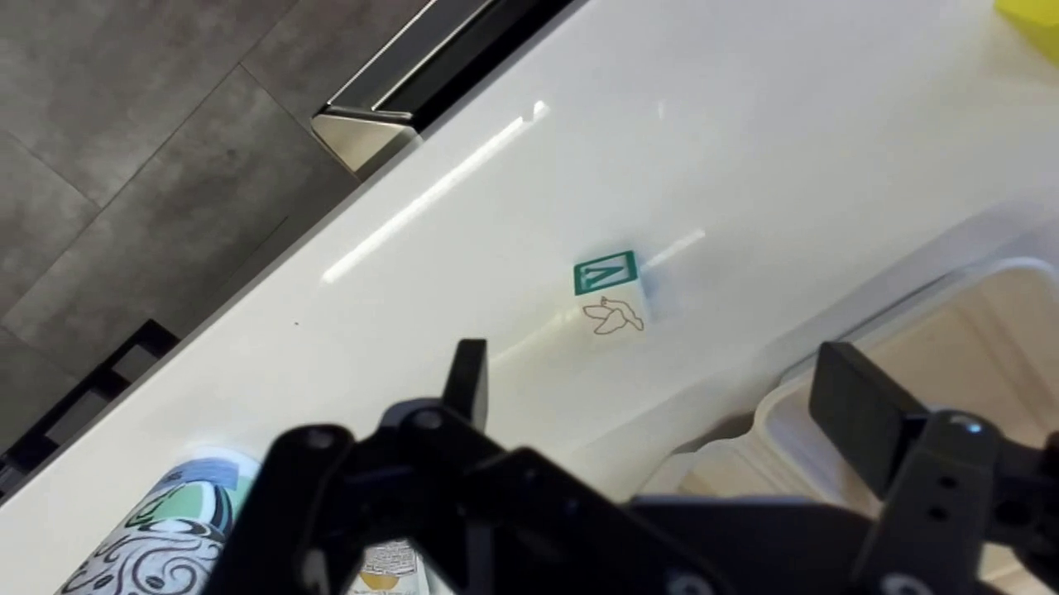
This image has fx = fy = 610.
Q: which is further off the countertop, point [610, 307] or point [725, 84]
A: Point [610, 307]
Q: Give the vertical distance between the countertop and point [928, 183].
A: ~0.0 cm
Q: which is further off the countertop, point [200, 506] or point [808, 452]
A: Point [200, 506]
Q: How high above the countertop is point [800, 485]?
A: ~3.2 cm
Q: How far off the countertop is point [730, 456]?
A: ~3.2 cm
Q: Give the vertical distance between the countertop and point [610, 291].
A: ~3.0 cm
